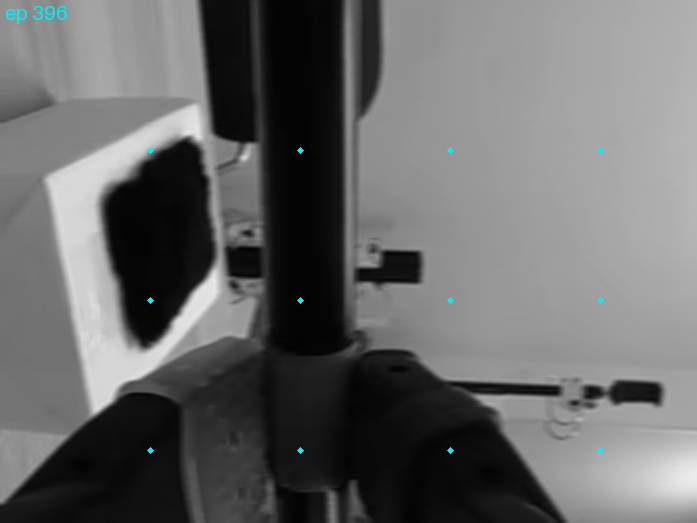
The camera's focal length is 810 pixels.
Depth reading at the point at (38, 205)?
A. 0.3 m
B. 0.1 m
A.
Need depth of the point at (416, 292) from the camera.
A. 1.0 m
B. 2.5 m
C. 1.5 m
B.
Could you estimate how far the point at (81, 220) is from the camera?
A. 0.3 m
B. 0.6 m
A.
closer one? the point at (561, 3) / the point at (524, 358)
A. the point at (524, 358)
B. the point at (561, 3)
B.
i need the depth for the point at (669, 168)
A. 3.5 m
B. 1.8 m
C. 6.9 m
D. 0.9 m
B.
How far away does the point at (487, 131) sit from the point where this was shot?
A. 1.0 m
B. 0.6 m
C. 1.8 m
C.
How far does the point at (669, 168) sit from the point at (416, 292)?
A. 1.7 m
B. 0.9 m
B.
